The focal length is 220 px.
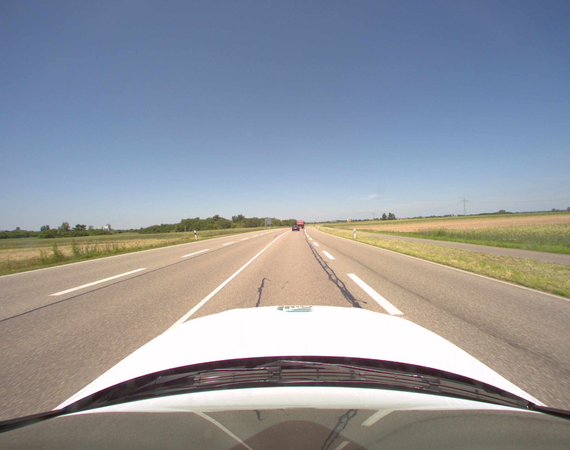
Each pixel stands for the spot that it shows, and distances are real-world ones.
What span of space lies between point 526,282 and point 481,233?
13.3 metres

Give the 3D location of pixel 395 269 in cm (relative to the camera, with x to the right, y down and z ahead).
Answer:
(360, 144, 703)

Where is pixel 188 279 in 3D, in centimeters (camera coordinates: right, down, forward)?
(-272, 153, 634)

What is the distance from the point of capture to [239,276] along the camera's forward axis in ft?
21.6

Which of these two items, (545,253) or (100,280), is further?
(545,253)

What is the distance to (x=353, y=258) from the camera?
30.8 ft

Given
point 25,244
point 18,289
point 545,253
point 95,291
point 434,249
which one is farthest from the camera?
point 25,244

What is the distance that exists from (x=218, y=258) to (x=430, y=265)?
8.60 meters

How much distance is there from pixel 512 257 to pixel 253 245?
1387cm

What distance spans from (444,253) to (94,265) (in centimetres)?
1623

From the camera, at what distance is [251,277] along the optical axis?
6.36 m

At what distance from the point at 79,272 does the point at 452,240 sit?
21650mm

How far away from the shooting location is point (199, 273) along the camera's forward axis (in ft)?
23.5

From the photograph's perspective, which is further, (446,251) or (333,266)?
(446,251)

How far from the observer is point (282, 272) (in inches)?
278

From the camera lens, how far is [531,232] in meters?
12.7

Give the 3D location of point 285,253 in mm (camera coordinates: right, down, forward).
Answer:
(56, 1491, 11634)

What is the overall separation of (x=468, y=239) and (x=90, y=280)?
70.0 feet

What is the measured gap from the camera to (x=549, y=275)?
6419 millimetres

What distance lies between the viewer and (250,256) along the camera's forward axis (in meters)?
10.7

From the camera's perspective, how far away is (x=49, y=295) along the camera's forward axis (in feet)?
17.0

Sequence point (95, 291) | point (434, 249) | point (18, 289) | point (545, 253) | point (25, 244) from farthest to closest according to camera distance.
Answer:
point (25, 244), point (434, 249), point (545, 253), point (18, 289), point (95, 291)

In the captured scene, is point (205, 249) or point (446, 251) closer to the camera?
point (446, 251)
